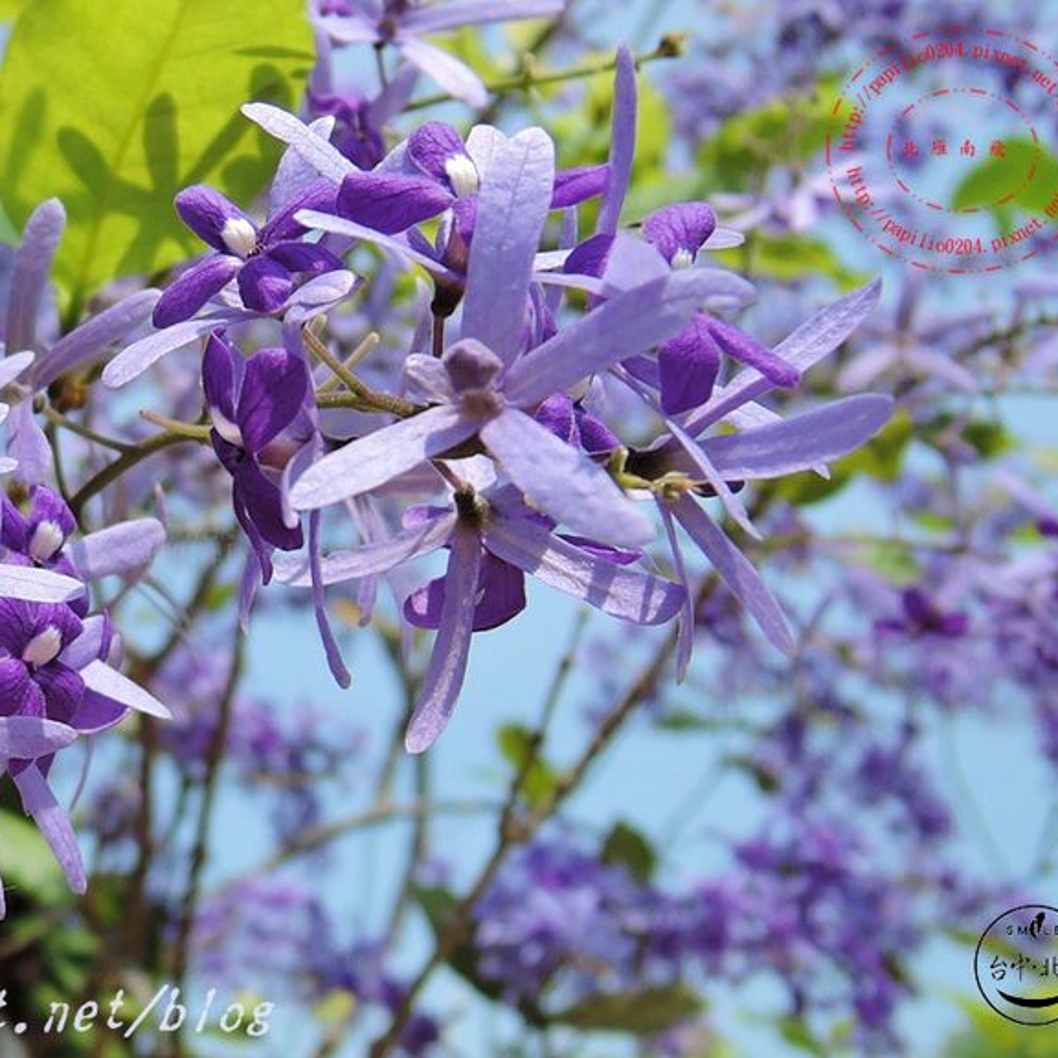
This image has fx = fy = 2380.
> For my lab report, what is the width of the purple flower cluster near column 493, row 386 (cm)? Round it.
10cm
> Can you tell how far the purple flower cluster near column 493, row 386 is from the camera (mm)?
317mm
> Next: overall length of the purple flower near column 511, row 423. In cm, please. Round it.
6cm
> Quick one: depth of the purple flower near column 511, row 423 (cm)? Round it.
31cm
